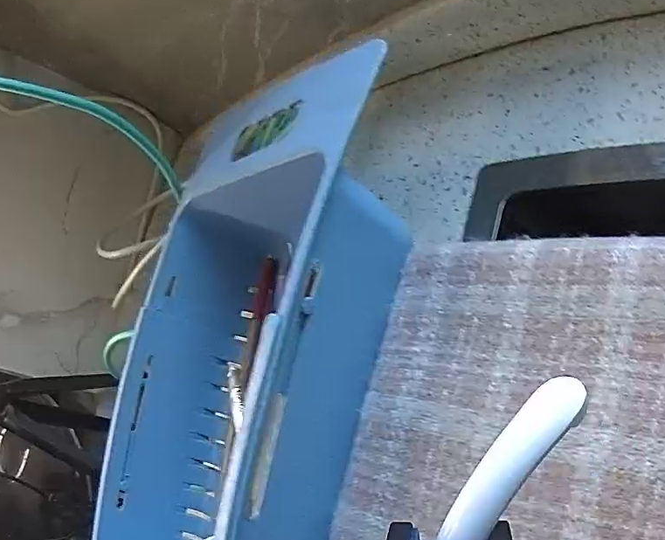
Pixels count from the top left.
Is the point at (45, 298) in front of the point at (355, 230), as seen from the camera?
no
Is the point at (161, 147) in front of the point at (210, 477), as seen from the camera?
no
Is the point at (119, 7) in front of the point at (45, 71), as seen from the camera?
yes
